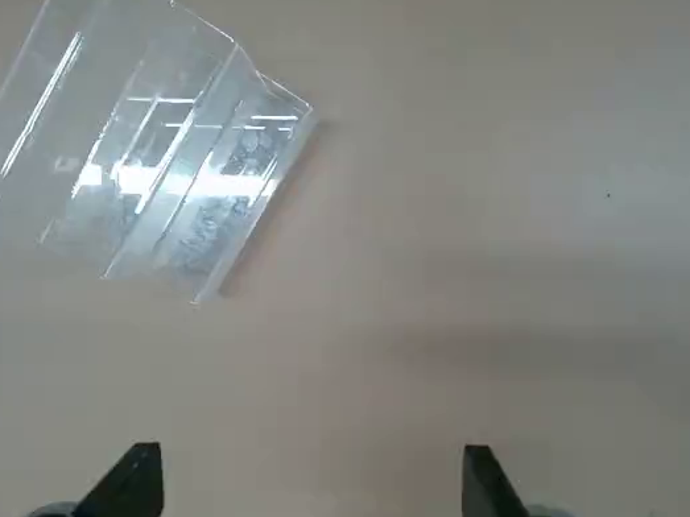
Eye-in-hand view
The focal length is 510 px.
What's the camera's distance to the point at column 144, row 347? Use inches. 23.6
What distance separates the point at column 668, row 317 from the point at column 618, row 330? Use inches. 2.4
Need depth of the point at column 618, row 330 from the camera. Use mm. 596
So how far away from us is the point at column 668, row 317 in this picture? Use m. 0.595
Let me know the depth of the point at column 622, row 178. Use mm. 584
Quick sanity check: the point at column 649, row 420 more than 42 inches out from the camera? No
